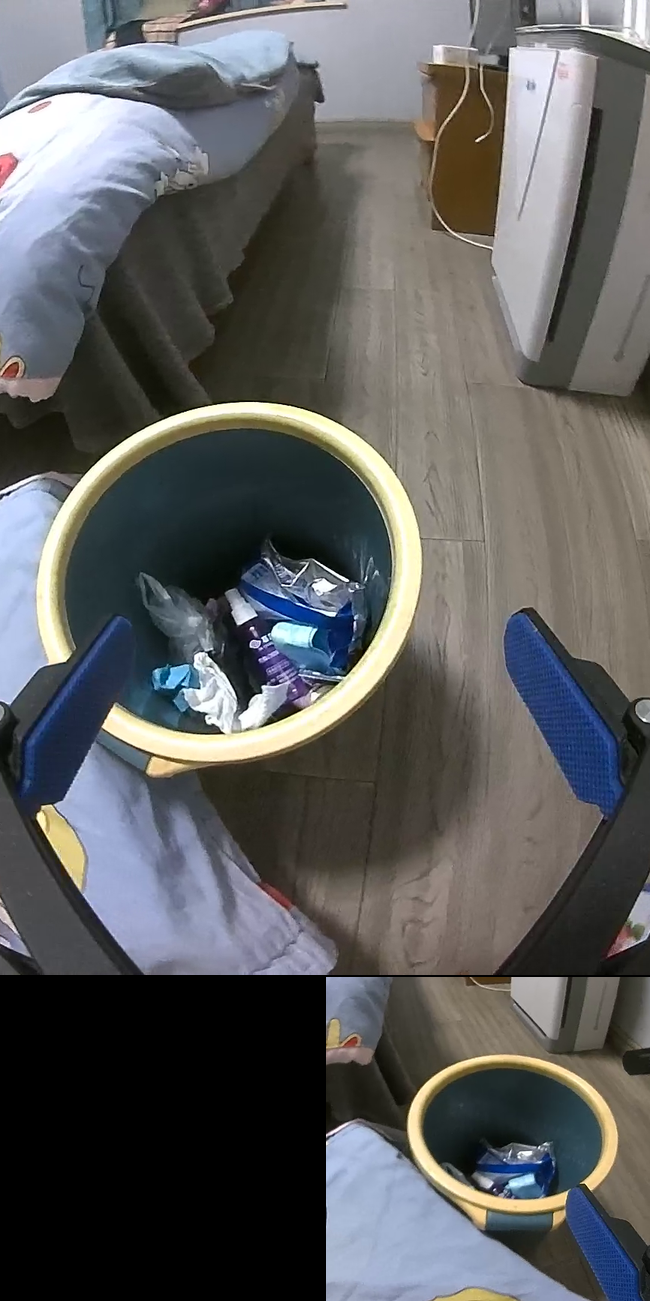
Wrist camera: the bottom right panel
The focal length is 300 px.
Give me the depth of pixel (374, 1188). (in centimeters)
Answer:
It's 31.4 cm away.
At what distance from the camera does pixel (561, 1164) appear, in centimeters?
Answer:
It's roughly 50.2 cm from the lens.
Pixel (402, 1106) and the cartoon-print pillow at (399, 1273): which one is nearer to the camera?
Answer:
The nearer one is the cartoon-print pillow at (399, 1273).
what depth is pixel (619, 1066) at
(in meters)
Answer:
Depth: 0.922 m.
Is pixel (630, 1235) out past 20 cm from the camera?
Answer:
No
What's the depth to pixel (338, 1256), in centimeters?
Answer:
Looks like 26.0 cm.
